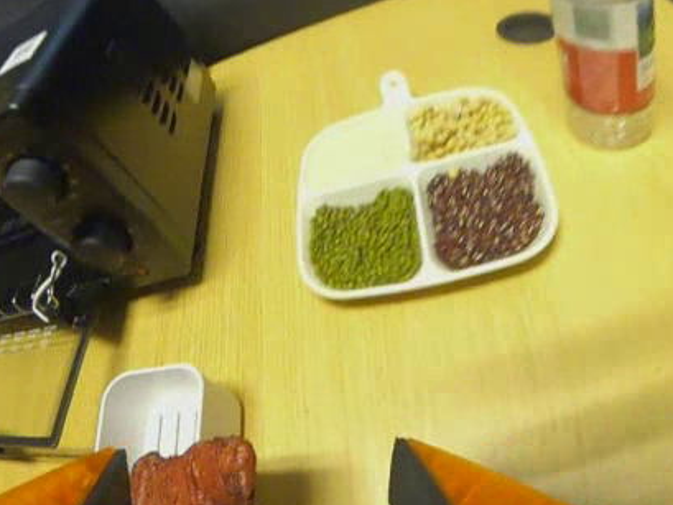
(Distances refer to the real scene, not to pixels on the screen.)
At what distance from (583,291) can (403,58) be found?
0.904 ft

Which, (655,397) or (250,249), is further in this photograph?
(250,249)

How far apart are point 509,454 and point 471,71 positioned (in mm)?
305

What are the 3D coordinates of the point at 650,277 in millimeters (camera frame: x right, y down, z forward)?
(165, 16, 240)

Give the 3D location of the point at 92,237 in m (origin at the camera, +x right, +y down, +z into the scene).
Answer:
(-0.147, -0.009, 0.296)

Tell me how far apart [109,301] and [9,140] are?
18.3 cm

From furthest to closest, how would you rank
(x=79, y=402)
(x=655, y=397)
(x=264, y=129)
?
(x=264, y=129) > (x=79, y=402) > (x=655, y=397)

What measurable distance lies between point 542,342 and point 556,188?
4.11 inches

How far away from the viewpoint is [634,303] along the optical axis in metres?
0.236

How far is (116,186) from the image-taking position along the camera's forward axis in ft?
0.926

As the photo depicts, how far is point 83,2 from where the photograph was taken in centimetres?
29.9

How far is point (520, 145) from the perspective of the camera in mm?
302

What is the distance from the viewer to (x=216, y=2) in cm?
48.4

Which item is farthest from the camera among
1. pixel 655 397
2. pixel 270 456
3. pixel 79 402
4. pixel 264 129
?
pixel 264 129

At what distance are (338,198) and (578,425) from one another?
0.686 ft

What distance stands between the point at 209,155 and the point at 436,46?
8.85 inches

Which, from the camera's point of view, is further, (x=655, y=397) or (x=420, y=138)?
(x=420, y=138)

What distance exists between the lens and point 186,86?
404mm

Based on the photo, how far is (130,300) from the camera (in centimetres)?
37.3

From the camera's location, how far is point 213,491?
185 millimetres

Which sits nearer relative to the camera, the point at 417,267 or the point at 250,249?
the point at 417,267

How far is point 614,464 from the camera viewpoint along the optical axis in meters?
0.196

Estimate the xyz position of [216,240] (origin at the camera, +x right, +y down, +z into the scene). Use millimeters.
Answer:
(-86, -9, 376)
